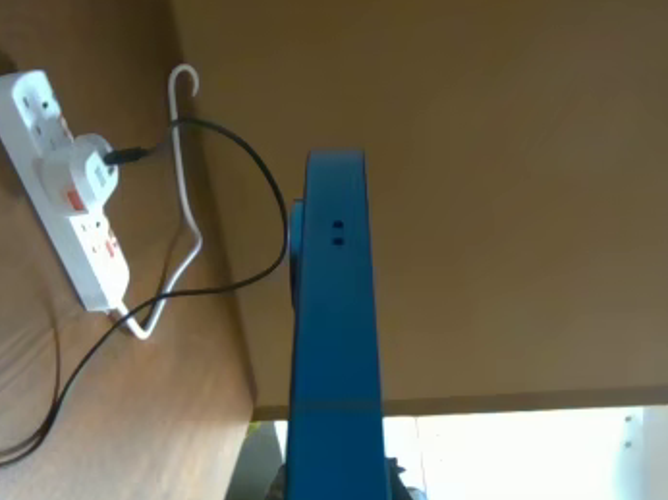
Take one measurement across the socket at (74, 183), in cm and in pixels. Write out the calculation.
Physical span ≈ 19.9 cm
Edges: (21, 74), (125, 286)
Span in the image = sqrt((125 - 21)^2 + (286 - 74)^2) = 236 px
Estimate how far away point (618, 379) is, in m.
1.006
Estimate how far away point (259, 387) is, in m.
1.073
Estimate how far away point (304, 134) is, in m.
0.901
